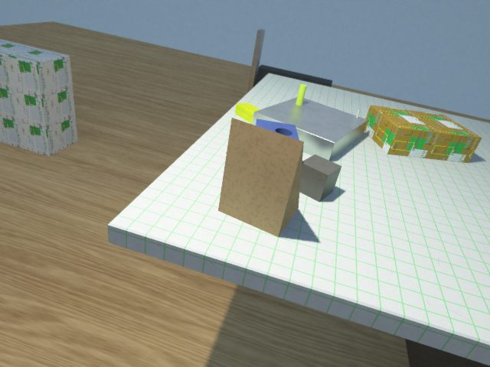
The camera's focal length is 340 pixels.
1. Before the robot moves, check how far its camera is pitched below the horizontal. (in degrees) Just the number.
30
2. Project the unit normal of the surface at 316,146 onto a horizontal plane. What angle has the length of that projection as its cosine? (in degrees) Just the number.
0
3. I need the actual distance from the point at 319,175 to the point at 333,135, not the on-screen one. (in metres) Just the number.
0.171
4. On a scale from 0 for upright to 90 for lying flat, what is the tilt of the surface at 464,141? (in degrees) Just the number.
0
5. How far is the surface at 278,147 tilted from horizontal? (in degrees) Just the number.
90
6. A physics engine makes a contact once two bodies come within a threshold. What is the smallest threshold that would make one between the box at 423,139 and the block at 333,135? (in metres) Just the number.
0.019
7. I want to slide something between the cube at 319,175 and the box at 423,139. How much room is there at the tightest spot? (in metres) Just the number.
0.236
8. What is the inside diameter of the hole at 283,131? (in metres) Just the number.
0.026
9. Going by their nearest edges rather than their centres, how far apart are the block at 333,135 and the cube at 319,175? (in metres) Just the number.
0.088
